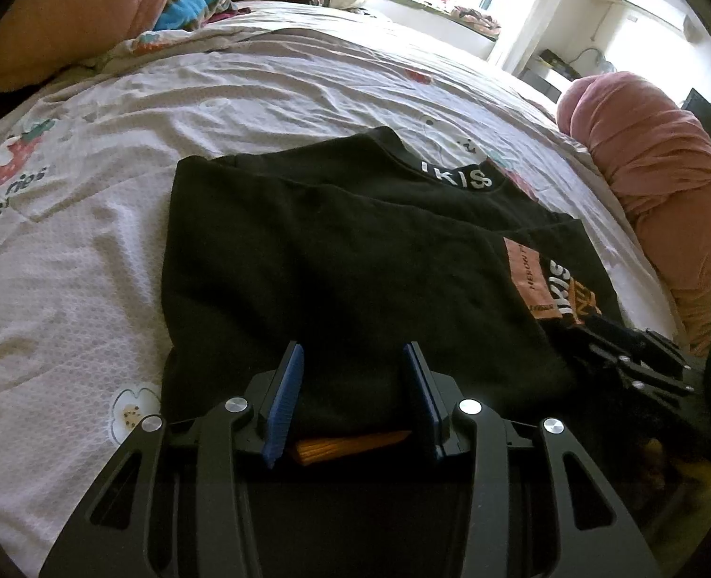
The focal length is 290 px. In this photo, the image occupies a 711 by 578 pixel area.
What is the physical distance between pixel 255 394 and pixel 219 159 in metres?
0.158

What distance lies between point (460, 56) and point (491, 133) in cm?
93.5

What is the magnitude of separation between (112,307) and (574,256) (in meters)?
0.378

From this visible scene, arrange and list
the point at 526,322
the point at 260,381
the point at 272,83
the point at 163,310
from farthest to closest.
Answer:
the point at 272,83
the point at 526,322
the point at 163,310
the point at 260,381

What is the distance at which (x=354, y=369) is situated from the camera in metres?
0.114

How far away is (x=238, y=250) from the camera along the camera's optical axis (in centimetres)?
13.1

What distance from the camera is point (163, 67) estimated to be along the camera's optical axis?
0.760 ft

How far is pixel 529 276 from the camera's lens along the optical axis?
7.37 inches

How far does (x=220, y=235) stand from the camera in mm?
132

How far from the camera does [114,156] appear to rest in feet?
0.492

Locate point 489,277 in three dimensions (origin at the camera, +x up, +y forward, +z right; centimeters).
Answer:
(0.7, 17.2, 8.5)

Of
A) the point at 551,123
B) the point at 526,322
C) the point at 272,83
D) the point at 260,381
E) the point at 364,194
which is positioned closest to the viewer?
the point at 260,381

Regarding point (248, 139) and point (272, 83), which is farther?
point (272, 83)

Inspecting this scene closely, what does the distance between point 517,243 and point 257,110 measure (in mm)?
258

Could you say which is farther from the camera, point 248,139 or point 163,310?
point 248,139

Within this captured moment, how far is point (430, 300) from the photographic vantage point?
0.147 m

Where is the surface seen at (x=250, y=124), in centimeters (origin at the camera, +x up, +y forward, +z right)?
(14.0, 20.9, -8.9)

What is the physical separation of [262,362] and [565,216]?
0.361 m

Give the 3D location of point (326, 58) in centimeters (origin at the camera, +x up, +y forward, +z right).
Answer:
(34.9, 33.9, -4.2)

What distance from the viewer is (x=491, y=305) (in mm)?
159

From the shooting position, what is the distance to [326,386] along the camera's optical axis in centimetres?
10.7

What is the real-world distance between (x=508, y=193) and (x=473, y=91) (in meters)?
0.393

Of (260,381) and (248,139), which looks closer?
(260,381)
